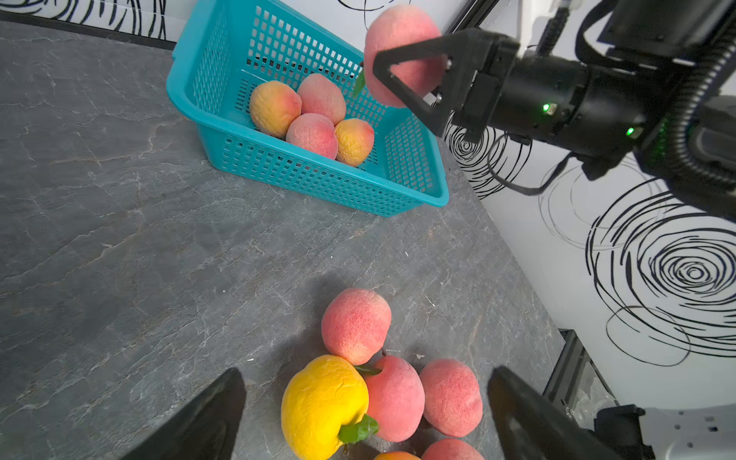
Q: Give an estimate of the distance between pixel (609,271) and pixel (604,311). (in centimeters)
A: 9
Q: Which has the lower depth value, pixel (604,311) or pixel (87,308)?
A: pixel (87,308)
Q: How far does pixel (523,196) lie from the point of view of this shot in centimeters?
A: 65
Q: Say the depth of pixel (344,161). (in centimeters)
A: 42
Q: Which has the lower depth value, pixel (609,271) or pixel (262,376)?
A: pixel (262,376)
